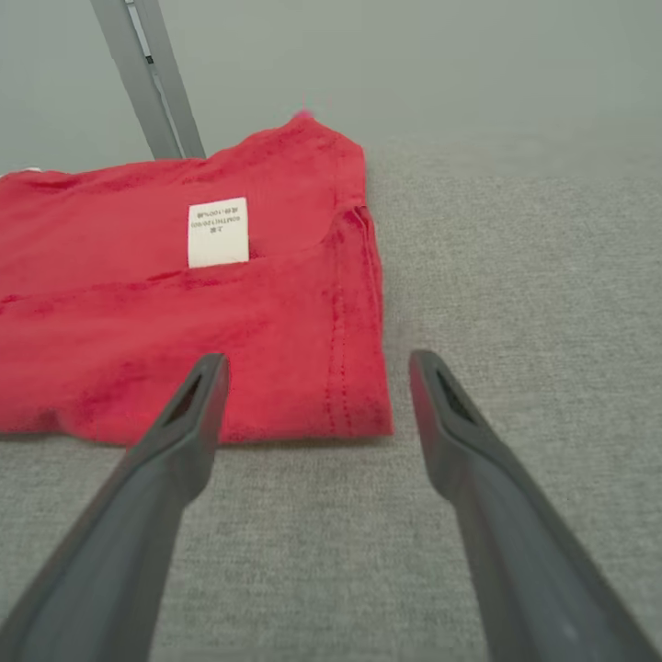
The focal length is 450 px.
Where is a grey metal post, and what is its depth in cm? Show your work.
Position in the image: (142, 76)
Endpoints: (124, 85), (178, 68)
Apparent span = √((178 − 124)² + (85 − 68)²) = 57 px
True span ≈ 7.8 cm
Depth = focal length × true span ÷ apparent span = 450 × 7.8 ÷ 57 = 61.6 cm
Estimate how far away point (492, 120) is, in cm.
59.5
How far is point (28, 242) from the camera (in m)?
0.253
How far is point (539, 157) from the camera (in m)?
0.263
